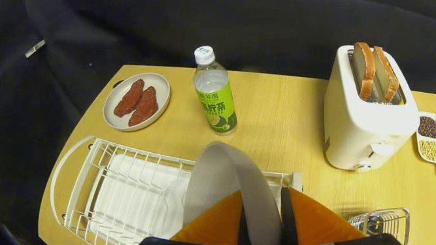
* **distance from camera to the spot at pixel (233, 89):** 52.7 cm
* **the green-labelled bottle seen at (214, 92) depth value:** 33.2 cm
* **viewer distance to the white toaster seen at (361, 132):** 23.5 cm
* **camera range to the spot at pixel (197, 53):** 29.6 cm
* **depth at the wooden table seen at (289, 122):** 43.3 cm
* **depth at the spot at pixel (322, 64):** 53.2 cm
